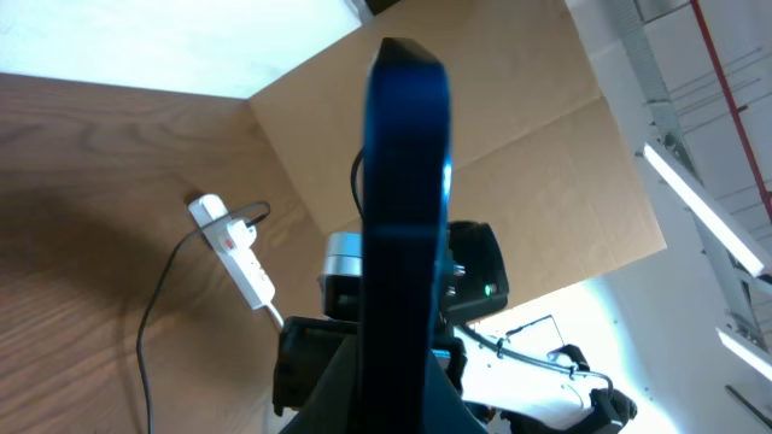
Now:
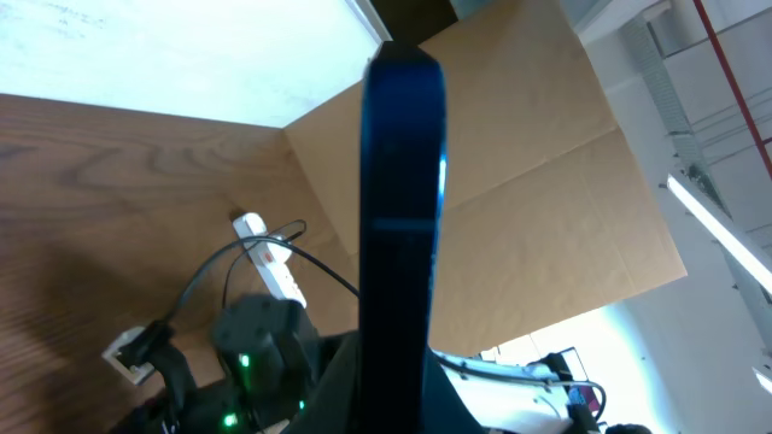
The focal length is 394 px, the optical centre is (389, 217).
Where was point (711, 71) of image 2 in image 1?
[690, 37]
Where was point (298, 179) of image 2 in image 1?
[265, 154]
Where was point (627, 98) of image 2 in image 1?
[607, 65]
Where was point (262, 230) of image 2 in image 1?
[222, 214]
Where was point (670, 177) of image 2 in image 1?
[646, 146]
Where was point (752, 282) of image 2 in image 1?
[720, 248]
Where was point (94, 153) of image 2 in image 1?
[4, 131]
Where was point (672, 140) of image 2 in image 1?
[650, 108]
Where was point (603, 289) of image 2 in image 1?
[584, 264]
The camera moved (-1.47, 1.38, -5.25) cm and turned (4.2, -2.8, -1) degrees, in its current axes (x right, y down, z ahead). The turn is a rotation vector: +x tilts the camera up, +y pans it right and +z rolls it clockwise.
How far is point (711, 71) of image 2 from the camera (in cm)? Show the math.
In image 1: (690, 37)
Lens distortion: small
Corrected for the turn = (690, 37) rotated by (-4.2, 2.8, 1) degrees = (715, 70)
Parallax in x = 715 - 711 = 4 px, too small to triangulate
Depth ≈ 281.1 cm
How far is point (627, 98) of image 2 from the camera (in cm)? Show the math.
In image 1: (607, 65)
Lens distortion: small
Corrected for the turn = (607, 65) rotated by (-4.2, 2.8, 1) degrees = (629, 97)
Parallax in x = 629 - 627 = 2 px, too small to triangulate
Depth ≈ 334.0 cm
